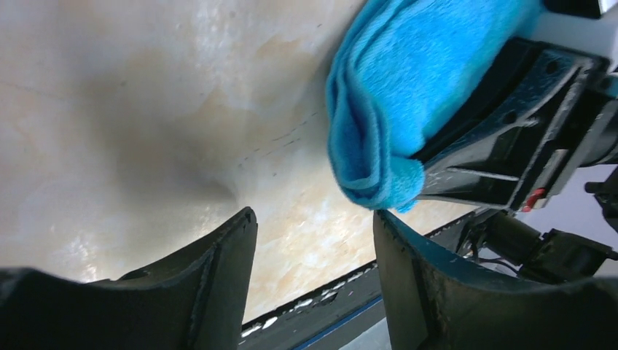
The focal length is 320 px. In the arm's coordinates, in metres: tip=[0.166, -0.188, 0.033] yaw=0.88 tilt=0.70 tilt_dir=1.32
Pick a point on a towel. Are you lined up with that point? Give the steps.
Towel: pixel (421, 45)
Where the gripper would land if lowered vertically: (282, 188)
Error right in the image: about 0.078 m
Error up in the image: about 0.066 m
Image right, in the arm's axes = (cos(yaw), sin(yaw)) = (cos(0.88), sin(0.88)) = (0.637, 0.771)
Image up, in the arm's axes = (-sin(yaw), cos(yaw)) = (-0.771, 0.637)
Move = error right * image right + error up * image up = 0.078 * (0.637, 0.771) + 0.066 * (-0.771, 0.637) = (-0.001, 0.102) m
Target = tip + move = (0.166, -0.188) + (-0.001, 0.102) = (0.165, -0.086) m
Distance to move = sqrt((-0.001)^2 + 0.102^2) = 0.102 m
Lined up (within 0.02 m)? 0.102 >= 0.02, so no
